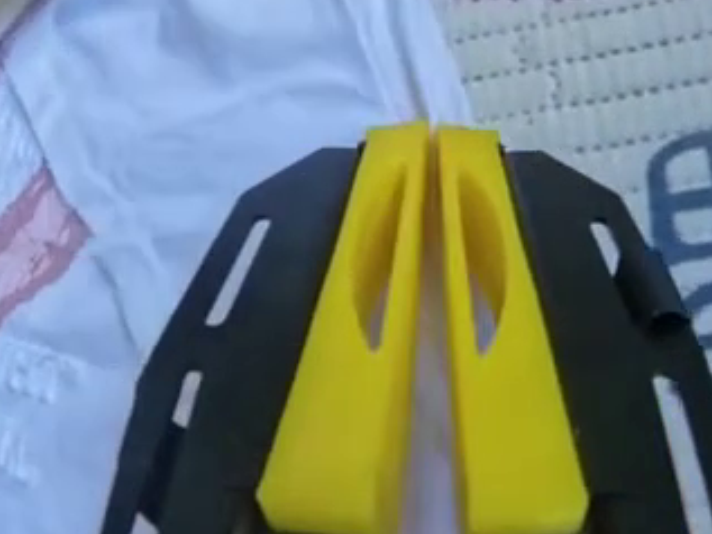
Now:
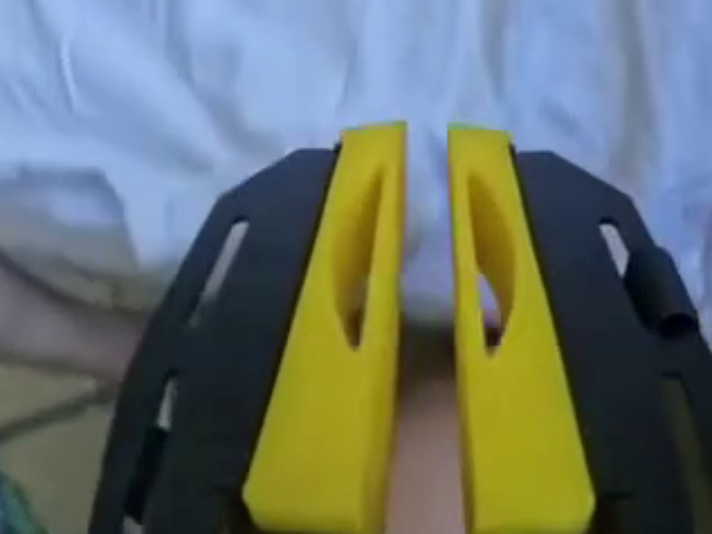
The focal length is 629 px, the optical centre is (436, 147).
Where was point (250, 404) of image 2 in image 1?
on the gripper
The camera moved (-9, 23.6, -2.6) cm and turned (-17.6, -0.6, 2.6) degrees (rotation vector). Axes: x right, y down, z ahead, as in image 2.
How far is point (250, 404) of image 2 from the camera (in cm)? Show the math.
In image 1: it moves with the camera, so can't triangulate
Depth ~ 6.8 cm
